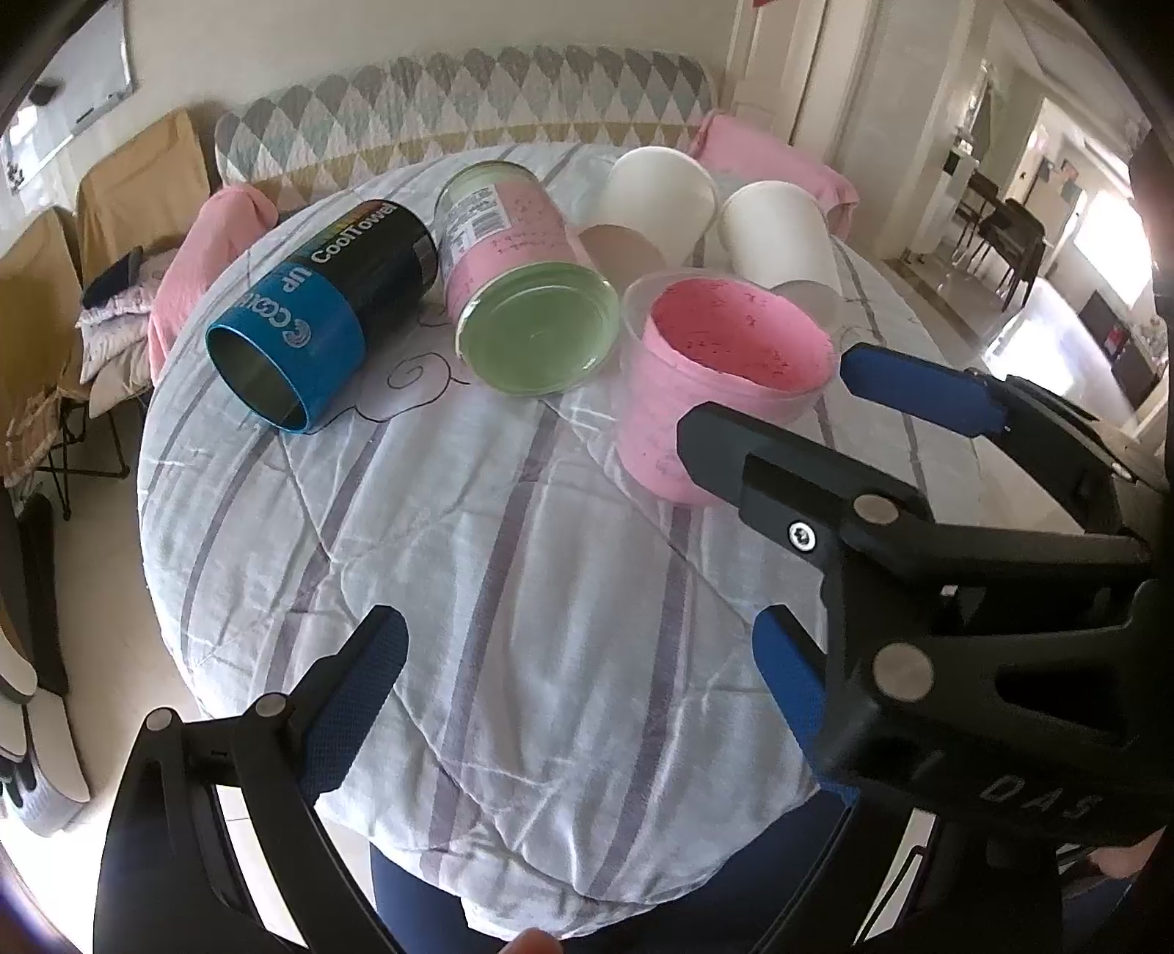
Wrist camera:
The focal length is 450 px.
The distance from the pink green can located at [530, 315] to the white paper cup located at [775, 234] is fifteen centimetres.
